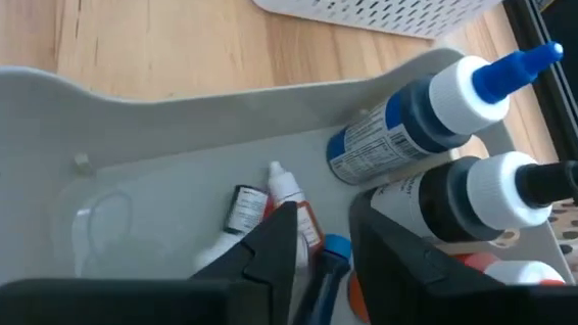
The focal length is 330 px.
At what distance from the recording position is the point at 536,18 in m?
0.321

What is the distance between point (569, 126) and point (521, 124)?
0.045m

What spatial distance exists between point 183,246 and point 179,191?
2.6 centimetres

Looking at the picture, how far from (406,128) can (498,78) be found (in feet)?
0.127

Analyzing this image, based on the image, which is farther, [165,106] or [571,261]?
[571,261]

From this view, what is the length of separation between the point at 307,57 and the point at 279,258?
0.174 m

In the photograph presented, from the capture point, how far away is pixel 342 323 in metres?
0.175

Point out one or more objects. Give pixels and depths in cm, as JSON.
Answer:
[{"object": "small blue-capped bottle", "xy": [331, 247], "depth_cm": 17.1}]

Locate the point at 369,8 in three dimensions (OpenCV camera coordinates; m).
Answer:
(0.053, -0.101, 0.214)

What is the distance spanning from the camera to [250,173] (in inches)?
7.05

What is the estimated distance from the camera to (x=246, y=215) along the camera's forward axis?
158mm

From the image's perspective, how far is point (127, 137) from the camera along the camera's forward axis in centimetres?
13.4

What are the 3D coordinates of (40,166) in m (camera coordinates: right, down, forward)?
(-0.088, 0.001, 0.119)

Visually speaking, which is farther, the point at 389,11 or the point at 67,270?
the point at 389,11

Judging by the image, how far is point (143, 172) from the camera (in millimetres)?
160

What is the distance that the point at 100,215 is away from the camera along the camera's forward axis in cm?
14.8

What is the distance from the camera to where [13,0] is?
160 millimetres

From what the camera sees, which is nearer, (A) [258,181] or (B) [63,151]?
(B) [63,151]
